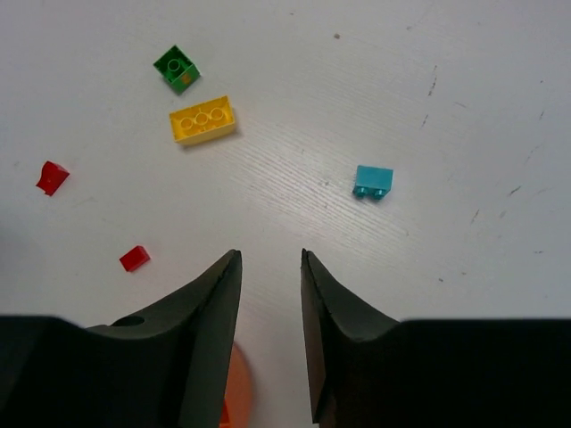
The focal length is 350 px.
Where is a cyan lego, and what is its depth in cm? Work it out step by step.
Location: (373, 182)
Endpoints: (355, 180), (391, 185)
Span in pixels = √((391 − 355)² + (185 − 180)²) = 36 px
Actual span ≈ 3.1 cm
Distance = focal length × actual span / span in pixels = 350 × 3.1 / 36 = 30.1 cm
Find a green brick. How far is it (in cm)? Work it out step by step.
Location: (177, 69)
Endpoints: (165, 80), (188, 59)
Span in pixels = √((188 − 165)² + (80 − 59)²) = 31 px
Actual span ≈ 3.2 cm
Distance = focal length × actual span / span in pixels = 350 × 3.2 / 31 = 36.1 cm
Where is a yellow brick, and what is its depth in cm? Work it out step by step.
Location: (202, 122)
Endpoints: (173, 131), (232, 113)
Span in pixels = √((232 − 173)² + (131 − 113)²) = 62 px
Actual span ≈ 6.2 cm
Distance = focal length × actual span / span in pixels = 350 × 6.2 / 62 = 35.0 cm
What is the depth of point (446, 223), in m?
0.330
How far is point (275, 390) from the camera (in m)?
0.327
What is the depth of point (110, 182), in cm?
36.9
